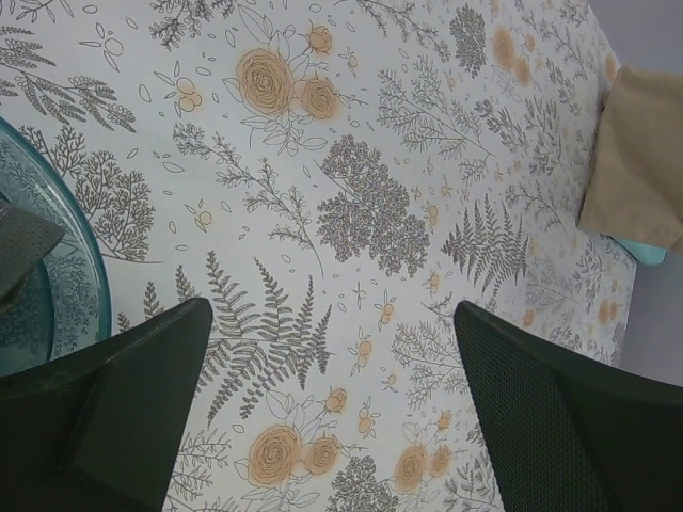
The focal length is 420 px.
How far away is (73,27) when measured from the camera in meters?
0.19

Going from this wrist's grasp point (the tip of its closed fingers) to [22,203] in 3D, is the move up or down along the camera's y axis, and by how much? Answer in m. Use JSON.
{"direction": "up", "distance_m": 0.034}

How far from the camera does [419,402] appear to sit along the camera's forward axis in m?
0.36

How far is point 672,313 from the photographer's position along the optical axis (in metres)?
0.68

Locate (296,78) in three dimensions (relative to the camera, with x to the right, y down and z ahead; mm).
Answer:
(-24, -117, 268)

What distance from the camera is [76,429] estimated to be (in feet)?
0.24

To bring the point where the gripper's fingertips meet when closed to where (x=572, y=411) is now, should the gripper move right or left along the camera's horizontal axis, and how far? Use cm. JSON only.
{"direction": "right", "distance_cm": 4.5}

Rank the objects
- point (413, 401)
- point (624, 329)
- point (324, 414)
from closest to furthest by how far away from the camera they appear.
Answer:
1. point (324, 414)
2. point (413, 401)
3. point (624, 329)

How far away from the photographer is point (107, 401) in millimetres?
84

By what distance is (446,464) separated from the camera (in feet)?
1.29

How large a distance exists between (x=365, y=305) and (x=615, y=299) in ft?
1.76

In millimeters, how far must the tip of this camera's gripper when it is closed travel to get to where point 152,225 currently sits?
121

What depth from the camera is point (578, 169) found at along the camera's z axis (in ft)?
1.78

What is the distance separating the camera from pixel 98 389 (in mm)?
81

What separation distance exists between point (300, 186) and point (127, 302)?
12.6 cm

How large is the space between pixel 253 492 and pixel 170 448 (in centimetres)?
17.6

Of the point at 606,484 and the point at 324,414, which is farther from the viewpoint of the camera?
the point at 324,414

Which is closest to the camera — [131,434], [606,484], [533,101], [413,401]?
[606,484]

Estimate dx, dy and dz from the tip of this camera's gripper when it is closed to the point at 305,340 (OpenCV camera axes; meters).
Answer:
(-0.017, 0.037, 0.134)

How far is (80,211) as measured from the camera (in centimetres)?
12.7

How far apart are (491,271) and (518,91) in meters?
0.19

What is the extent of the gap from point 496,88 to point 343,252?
10.01 inches

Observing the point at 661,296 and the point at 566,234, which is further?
the point at 661,296

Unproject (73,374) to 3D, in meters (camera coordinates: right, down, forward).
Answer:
(-0.050, 0.022, 0.079)

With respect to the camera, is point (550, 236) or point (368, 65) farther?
point (550, 236)

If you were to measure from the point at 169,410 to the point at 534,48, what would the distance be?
512 mm

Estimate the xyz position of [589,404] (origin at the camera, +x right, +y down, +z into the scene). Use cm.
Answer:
(4.4, 2.5, 7.1)
